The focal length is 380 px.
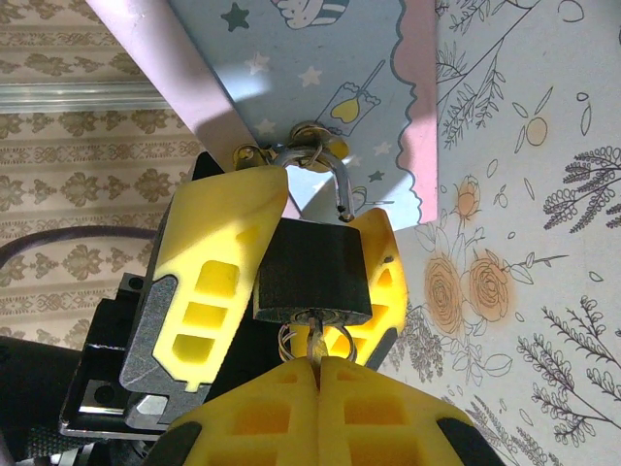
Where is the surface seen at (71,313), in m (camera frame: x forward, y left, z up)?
(0.710, 0.458, -0.152)

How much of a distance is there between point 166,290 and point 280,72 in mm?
80

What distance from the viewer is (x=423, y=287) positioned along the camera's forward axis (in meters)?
0.218

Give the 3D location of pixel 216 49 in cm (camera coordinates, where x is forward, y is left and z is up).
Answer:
(11.8, 3.0, 5.7)

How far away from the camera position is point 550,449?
12.7 centimetres

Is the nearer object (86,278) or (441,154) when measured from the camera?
(441,154)

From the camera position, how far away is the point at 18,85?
685 millimetres

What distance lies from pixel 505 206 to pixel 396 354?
0.536 feet

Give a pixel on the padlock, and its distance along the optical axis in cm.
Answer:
(312, 272), 10.1 cm

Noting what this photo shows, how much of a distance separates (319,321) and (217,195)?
4.3cm

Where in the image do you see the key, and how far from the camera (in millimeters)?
(314, 340), 94 millimeters

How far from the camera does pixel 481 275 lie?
159 millimetres

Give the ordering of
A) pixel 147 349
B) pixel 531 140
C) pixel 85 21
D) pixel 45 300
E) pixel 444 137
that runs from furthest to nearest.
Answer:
pixel 45 300, pixel 85 21, pixel 444 137, pixel 531 140, pixel 147 349

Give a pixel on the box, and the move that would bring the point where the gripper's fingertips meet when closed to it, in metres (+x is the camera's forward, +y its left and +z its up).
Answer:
(320, 59), offset (0.034, -0.001, 0.094)

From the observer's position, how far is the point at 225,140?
0.143 m

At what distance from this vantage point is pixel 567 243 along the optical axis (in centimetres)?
11.4

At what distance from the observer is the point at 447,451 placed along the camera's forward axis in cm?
5.5

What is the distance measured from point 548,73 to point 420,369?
0.175 metres

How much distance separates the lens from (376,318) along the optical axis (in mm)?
120

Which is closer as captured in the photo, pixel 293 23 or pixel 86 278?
pixel 293 23
